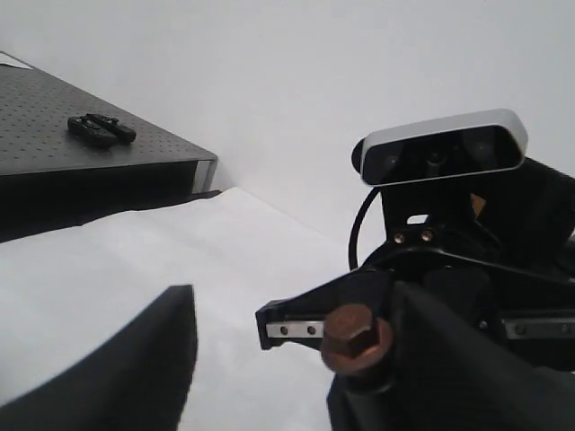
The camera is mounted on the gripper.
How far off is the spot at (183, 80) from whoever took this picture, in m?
0.899 m

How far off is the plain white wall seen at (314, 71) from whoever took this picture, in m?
0.774 m

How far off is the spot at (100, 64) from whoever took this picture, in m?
0.984 m

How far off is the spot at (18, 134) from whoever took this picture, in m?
0.642 m

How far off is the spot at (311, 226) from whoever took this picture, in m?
0.841 m

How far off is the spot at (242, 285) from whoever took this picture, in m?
0.577 m

